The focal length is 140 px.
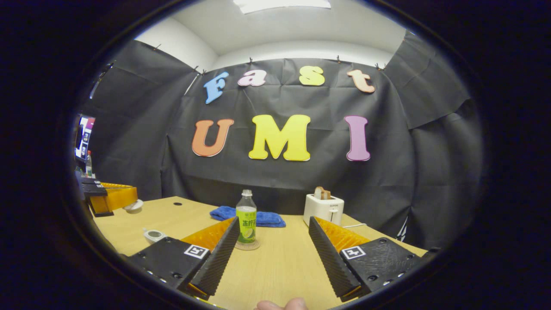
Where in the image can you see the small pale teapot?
[153, 235]

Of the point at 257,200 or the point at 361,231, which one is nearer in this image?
the point at 361,231

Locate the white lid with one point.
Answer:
[134, 206]

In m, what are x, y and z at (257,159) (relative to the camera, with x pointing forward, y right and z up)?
(0.777, -0.109, -0.009)

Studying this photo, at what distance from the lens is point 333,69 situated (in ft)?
2.800

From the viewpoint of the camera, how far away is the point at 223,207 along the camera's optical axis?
66.5cm

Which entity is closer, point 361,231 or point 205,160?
point 361,231

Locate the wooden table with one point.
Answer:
(284, 267)

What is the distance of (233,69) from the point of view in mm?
1042

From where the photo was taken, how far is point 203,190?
30.95 inches

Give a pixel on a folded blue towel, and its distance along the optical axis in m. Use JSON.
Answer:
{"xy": [263, 217], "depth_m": 0.606}

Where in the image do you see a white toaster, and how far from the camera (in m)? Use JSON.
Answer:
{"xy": [324, 209], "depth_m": 0.473}

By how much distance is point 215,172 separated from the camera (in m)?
0.794

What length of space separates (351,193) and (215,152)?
0.874m

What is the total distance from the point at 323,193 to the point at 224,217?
0.465 meters

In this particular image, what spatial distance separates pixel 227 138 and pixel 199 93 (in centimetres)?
72.2

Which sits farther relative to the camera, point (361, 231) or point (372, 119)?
point (372, 119)

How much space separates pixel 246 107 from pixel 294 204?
769 millimetres

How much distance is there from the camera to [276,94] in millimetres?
866

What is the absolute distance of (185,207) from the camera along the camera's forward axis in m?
0.619

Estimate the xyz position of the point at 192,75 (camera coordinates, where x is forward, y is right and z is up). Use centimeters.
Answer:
(108.5, -97.9, 109.4)

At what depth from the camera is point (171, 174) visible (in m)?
0.858
